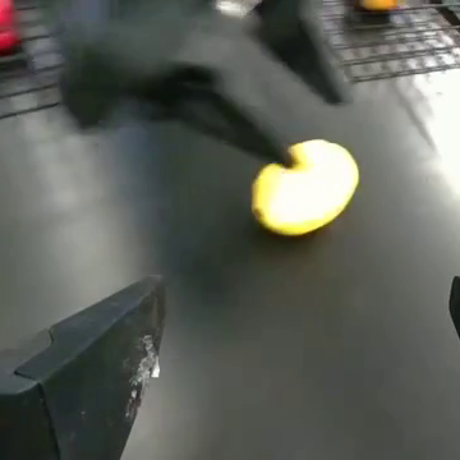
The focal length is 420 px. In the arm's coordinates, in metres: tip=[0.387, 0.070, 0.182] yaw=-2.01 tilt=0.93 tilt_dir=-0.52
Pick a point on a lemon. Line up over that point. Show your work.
Lemon: pixel (306, 188)
Going straight down, the gripper lands at: (267, 412)
Gap right in the picture ≈ 0.022 m
Gap up in the picture ≈ 0.146 m
Picture right, in the arm's axes = (cos(yaw), sin(yaw)) = (cos(-2.01), sin(-2.01)) = (-0.425, -0.905)
Picture up, in the arm's axes = (-sin(yaw), cos(yaw)) = (0.905, -0.425)
Move = gap right * picture right + gap up * picture up = 0.022 * (-0.425, -0.905) + 0.146 * (0.905, -0.425) = (0.123, -0.082) m
New position = tip + move = (0.387, 0.070) + (0.123, -0.082) = (0.510, -0.012) m
Length of the move = sqrt(0.123^2 + (-0.082)^2) = 0.148 m
Already lined up (within 0.02 m)? 0.148 >= 0.02, so no
